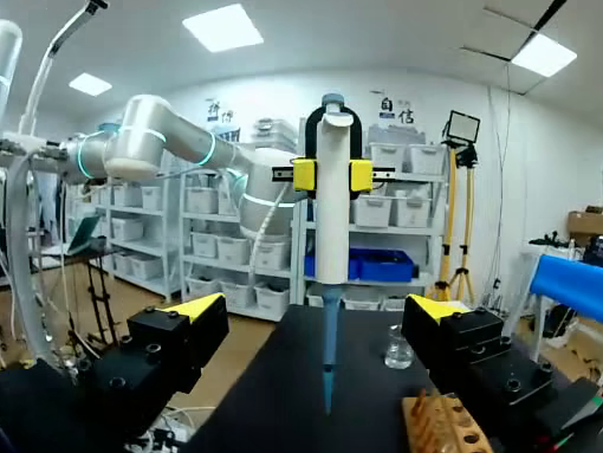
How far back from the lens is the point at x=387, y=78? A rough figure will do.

About 2.2 m

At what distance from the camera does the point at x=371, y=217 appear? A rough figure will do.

About 1.8 m

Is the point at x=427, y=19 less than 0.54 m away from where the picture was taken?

No

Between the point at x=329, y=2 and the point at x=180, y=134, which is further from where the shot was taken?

The point at x=329, y=2

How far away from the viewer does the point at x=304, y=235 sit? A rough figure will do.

About 2.0 m

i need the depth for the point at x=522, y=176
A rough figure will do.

About 1.9 m

